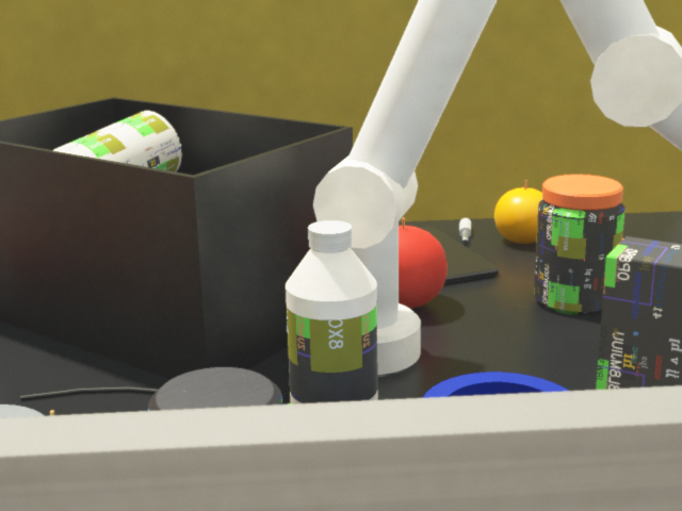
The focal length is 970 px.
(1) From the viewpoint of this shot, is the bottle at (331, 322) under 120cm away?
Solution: Yes
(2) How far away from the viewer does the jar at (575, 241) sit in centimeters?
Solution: 84.3cm
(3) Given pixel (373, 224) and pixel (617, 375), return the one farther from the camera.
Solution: Pixel (373, 224)
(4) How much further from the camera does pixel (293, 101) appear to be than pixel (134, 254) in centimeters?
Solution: 51.1cm
